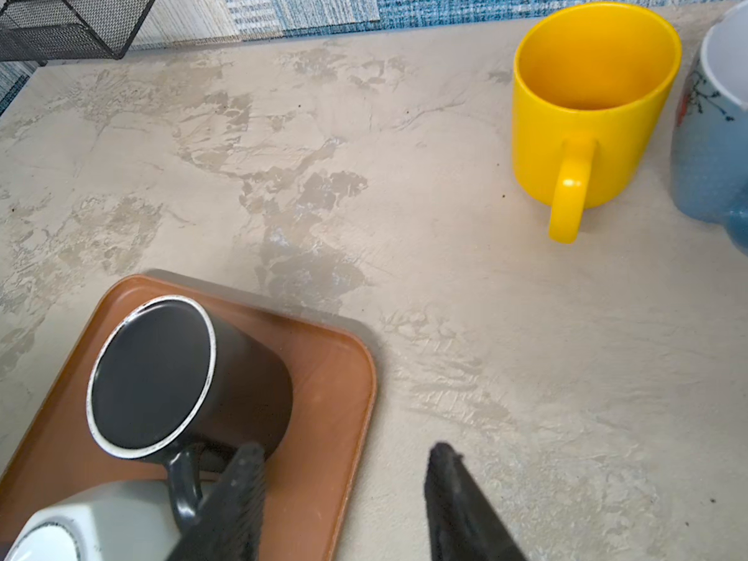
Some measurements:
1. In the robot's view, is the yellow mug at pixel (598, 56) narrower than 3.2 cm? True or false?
false
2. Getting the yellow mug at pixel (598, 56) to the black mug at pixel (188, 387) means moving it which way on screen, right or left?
left
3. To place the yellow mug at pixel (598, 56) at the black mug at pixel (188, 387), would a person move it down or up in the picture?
down
